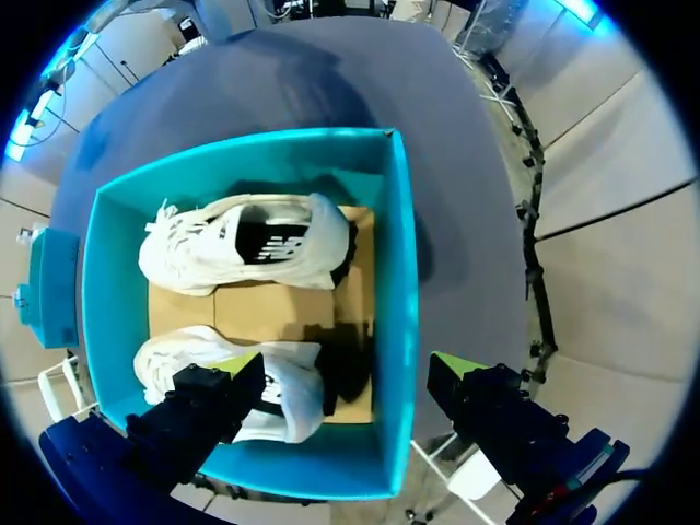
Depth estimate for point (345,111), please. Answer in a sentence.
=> The camera is 12.3 inches from point (345,111).
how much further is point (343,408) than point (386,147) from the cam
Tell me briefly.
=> Close to 3.5 inches.
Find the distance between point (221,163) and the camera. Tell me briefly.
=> About 6.8 inches.
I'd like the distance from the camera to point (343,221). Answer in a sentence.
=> The depth is 7.3 inches.
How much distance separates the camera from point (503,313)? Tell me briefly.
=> 10.9 inches, roughly.
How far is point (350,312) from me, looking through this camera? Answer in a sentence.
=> The depth is 10.7 inches.
